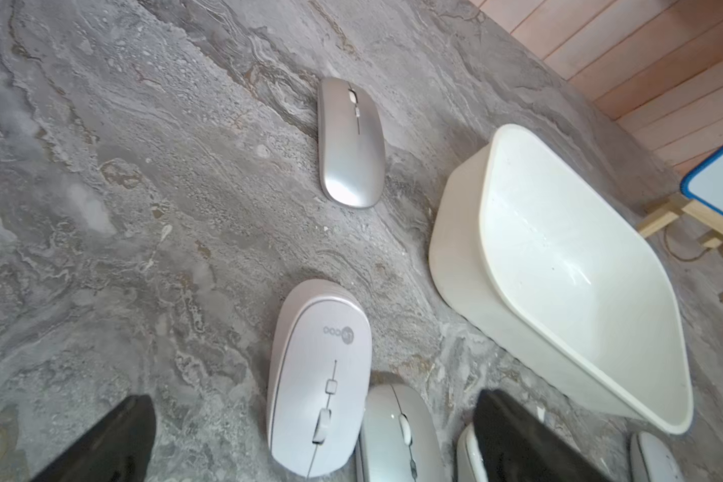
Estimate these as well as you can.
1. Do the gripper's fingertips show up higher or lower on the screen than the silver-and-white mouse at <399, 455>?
The gripper's fingertips are higher in the picture.
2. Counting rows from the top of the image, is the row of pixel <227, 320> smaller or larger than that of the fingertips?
The row number is smaller for pixel <227, 320>.
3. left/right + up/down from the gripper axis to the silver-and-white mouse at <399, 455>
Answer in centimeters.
It's 4.8 cm right and 11.5 cm down in the gripper's frame.
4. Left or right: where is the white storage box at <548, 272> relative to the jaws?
I'm going with right.
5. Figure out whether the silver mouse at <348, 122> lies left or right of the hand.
From what I can see, right.
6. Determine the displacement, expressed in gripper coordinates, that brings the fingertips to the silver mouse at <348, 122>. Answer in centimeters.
In the end effector's own frame, reaching the silver mouse at <348, 122> takes a move of 2.6 cm right, 2.7 cm up and 19.8 cm forward.
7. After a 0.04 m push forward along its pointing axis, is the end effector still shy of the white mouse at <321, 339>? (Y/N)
Y
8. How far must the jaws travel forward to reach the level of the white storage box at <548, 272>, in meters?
0.217 m in the pointing direction.
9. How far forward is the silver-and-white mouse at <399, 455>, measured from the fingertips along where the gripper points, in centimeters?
5.1 cm from the fingertips.
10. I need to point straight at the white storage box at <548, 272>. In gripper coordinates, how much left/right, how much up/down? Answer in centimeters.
Aligning the claw with the white storage box at <548, 272> in the gripper's frame takes 23.5 cm right and 11.9 cm down.
